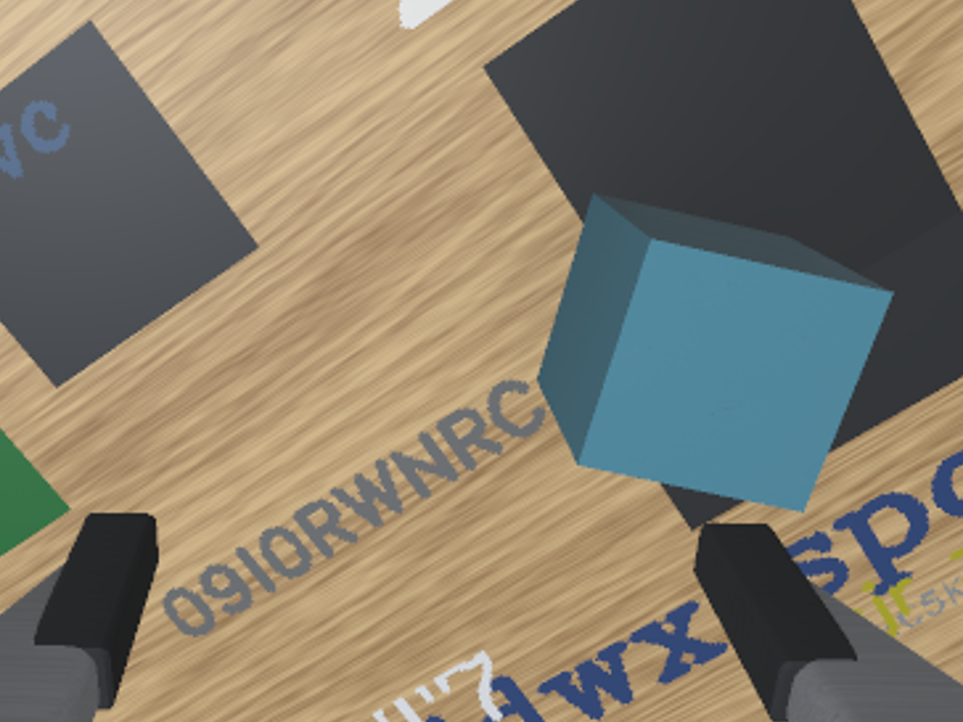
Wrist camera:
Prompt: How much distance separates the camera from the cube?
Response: 15.9 centimetres

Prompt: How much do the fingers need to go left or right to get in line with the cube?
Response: 4.7 centimetres right

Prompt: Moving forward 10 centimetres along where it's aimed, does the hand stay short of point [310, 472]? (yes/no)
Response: No

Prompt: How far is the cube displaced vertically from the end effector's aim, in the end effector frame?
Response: 1.0 centimetres up

